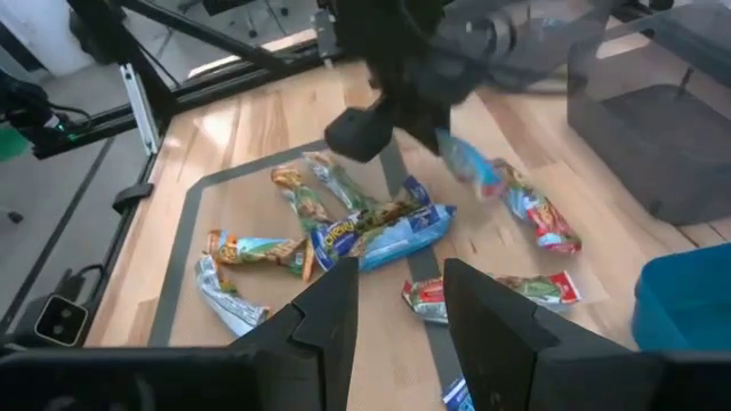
> Which lateral direction should the end effector move to line up with the blue bin at pixel (x=697, y=327)?
Right
> Is the wrapper at pixel (x=242, y=314) on the right-hand or left-hand side of the blue bin at pixel (x=697, y=327) in this picture?
Left
> Looking at the picture, would you say the wrapper at pixel (x=242, y=314) is left or right of the dark bin at pixel (x=648, y=91)?
Left
> From where the camera sits, is the blue bin at pixel (x=697, y=327) closer or farther than the dark bin at pixel (x=648, y=91)?
Closer
> On screen, must the wrapper at pixel (x=242, y=314) move down or up to reach the dark bin at pixel (x=648, y=91)?
Up
> To head to the dark bin at pixel (x=648, y=91), should the blue bin at pixel (x=697, y=327) move down or up in the image?
Up
